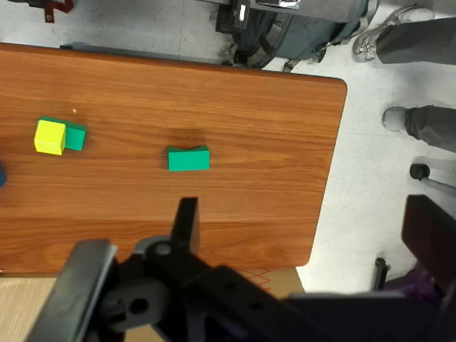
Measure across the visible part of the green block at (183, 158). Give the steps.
Physical span: about 5.9 cm
Opposite edges: (168, 159), (210, 157)
Span in the image = sqrt((210 - 168)^2 + (159 - 157)^2) = 42 px
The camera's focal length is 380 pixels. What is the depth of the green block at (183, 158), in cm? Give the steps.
Distance = focal length * physical span / span in the image = 380 * 5.9 / 42 = 53.4 cm
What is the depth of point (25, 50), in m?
0.48
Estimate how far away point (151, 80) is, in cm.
51.8
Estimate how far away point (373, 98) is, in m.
1.37
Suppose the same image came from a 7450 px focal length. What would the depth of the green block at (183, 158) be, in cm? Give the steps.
Distance = focal length * physical span / span in the image = 7450 * 5.9 / 42 = 1046.5 cm
